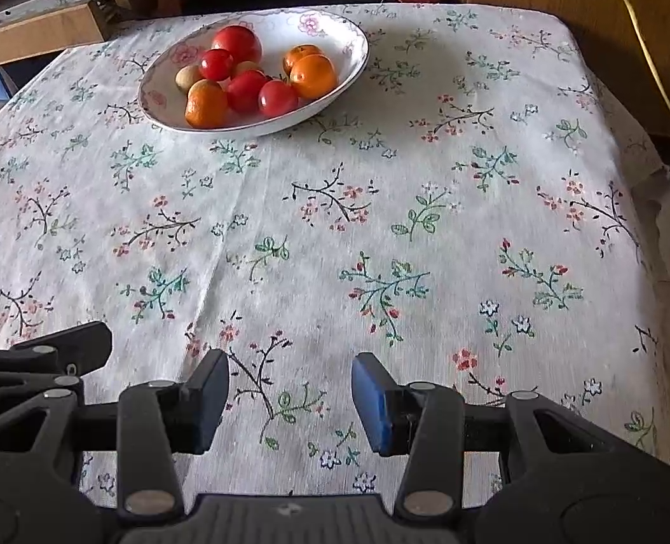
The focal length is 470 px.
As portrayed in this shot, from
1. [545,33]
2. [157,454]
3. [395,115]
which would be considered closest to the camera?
[157,454]

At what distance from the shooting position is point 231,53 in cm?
33.9

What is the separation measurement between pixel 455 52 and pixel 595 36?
0.182m

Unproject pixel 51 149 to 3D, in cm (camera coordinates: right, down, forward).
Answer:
(-24.4, -10.5, 34.7)

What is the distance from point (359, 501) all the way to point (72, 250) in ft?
0.948

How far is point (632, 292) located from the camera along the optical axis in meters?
0.212

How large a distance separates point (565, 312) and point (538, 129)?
0.139 meters

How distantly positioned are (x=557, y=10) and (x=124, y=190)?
17.14 inches

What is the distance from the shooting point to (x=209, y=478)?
19.6 centimetres

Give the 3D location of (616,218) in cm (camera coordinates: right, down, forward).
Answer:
(16.4, -2.8, 23.7)

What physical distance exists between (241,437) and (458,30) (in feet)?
1.235

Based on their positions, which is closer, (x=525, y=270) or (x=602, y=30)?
(x=525, y=270)

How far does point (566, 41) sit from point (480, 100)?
13.3 centimetres

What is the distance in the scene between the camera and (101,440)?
81 millimetres

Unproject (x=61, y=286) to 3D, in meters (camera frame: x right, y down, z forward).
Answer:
(-0.174, 0.011, 0.265)

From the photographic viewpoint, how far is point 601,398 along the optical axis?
18.6cm

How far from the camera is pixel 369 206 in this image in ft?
0.908

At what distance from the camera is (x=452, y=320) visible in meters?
0.224

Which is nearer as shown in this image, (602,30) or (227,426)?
(227,426)

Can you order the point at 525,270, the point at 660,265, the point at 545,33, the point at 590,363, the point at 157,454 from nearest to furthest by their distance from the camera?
the point at 157,454 → the point at 590,363 → the point at 525,270 → the point at 545,33 → the point at 660,265

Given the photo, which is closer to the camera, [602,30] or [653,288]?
[653,288]

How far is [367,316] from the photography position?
23.2 cm

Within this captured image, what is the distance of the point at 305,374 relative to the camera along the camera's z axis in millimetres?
221
